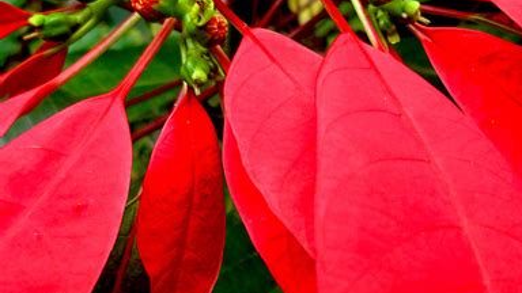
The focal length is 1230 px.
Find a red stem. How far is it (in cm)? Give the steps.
Position in the image: (146, 59)
Edge pixels: (120, 95), (173, 18)
Span in pixels = sqrt((173 - 120)^2 + (95 - 18)^2) = 93 px
Real span: about 1.9 cm
Depth = focal length * real span / span in pixels = 1230 * 1.9 / 93 = 25.1 cm
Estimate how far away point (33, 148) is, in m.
0.22
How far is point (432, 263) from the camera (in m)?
0.19
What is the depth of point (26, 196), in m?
0.21
